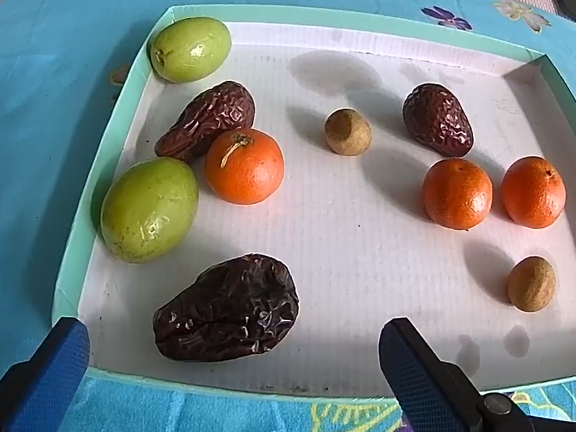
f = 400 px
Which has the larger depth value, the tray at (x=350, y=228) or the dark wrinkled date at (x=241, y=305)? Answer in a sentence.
Of the tray at (x=350, y=228) and the dark wrinkled date at (x=241, y=305), the one farther from the camera is the tray.
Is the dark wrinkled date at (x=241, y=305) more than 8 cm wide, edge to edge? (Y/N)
N
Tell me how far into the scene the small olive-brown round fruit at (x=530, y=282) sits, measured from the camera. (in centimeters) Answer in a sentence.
The small olive-brown round fruit at (x=530, y=282) sits 14.1 cm from the camera.
